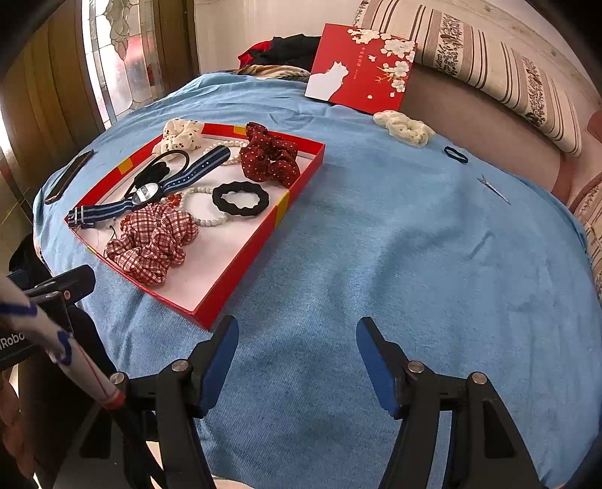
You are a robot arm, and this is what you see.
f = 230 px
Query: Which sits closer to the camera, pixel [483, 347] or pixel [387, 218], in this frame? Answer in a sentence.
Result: Between pixel [483, 347] and pixel [387, 218], the one closer to the camera is pixel [483, 347].
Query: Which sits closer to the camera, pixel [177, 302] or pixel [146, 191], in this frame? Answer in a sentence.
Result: Between pixel [177, 302] and pixel [146, 191], the one closer to the camera is pixel [177, 302].
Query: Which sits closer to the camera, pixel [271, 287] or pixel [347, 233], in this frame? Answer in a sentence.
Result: Between pixel [271, 287] and pixel [347, 233], the one closer to the camera is pixel [271, 287].
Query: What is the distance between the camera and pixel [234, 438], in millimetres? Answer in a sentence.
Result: In this image, the depth of pixel [234, 438] is roughly 115 mm.
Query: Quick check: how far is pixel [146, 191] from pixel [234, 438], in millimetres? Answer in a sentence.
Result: The distance separating pixel [146, 191] and pixel [234, 438] is roughly 263 mm.
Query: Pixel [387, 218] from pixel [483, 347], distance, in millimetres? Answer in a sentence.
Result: The 3D distance between pixel [387, 218] and pixel [483, 347] comes to 169 mm.
